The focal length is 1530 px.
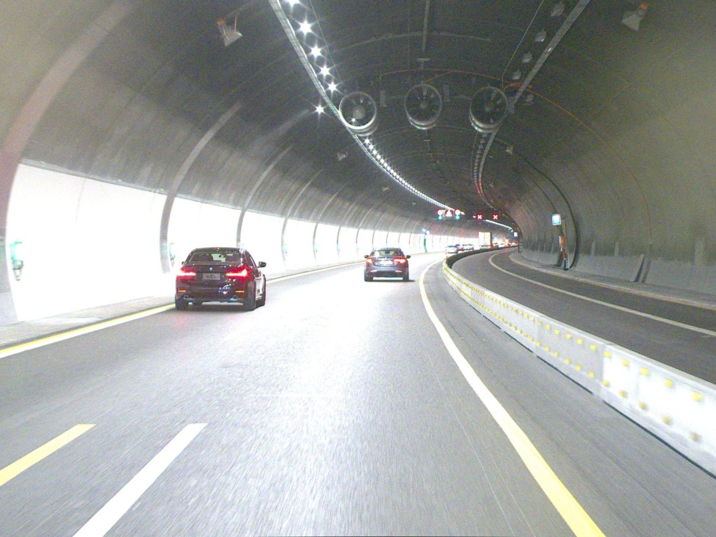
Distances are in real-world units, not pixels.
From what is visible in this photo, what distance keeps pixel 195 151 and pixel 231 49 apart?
849 cm

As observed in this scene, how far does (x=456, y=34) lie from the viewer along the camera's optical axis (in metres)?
48.7

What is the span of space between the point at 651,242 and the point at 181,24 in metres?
33.2

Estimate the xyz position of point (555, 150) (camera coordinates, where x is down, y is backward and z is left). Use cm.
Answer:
(-590, -7721, -995)

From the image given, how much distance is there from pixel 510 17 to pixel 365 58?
868cm

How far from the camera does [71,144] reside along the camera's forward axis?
31444mm

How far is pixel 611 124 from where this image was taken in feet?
183

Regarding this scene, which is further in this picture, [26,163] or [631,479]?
[26,163]

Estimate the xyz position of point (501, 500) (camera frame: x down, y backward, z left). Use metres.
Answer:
(1.40, -9.30, -0.87)

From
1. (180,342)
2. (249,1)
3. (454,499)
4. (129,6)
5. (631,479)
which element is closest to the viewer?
(454,499)

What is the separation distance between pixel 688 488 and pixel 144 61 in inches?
956

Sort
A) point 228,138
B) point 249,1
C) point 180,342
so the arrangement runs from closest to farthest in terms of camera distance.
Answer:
point 180,342 → point 249,1 → point 228,138

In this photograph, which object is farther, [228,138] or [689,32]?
[228,138]

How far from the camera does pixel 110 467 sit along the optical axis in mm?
10408

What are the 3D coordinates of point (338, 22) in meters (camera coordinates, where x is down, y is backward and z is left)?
(-6.74, -42.28, 0.53)

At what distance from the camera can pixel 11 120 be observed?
26560 millimetres

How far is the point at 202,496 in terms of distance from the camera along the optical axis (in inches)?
363

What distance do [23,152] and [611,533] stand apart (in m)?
21.6

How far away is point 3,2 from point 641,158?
37.2 m

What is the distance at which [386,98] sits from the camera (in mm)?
58378

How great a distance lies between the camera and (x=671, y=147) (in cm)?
4892

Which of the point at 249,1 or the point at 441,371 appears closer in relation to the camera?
the point at 441,371

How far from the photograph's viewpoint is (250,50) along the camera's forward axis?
1567 inches
